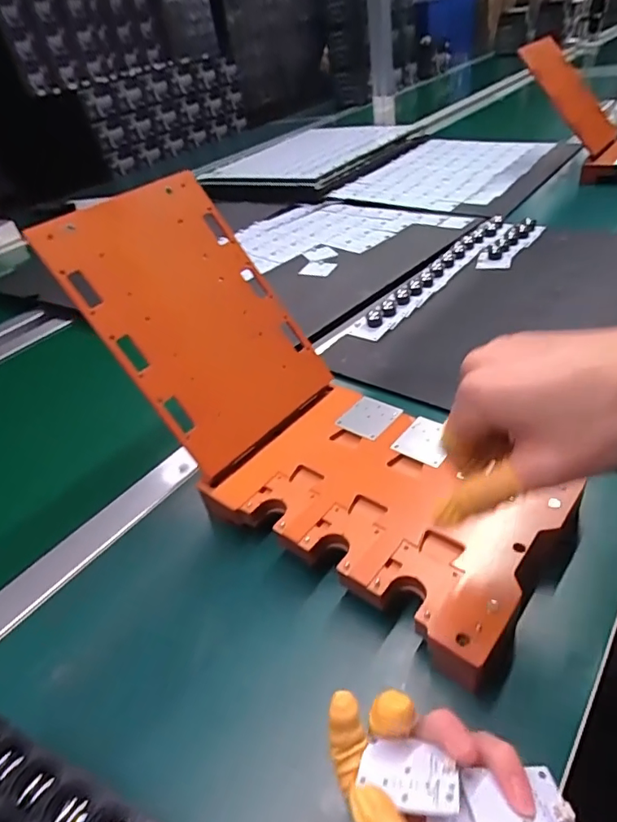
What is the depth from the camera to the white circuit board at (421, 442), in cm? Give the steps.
Edge pixels: (396, 439), (445, 458)
True size across the line of sight ≈ 4.4 cm
Apparent size = sqrt((445 - 396)^2 + (458 - 439)^2) = 53 px
Focal length ≈ 510 px
Depth = focal length * true size / apparent size = 510 * 4.4 / 53 = 42.3 cm
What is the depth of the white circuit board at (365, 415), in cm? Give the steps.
Edge pixels: (336, 425), (402, 410)
True size across the line of sight ≈ 6.1 cm
Apparent size = sqrt((402 - 336)^2 + (425 - 410)^2) = 68 px
Depth = focal length * true size / apparent size = 510 * 6.1 / 68 = 45.8 cm
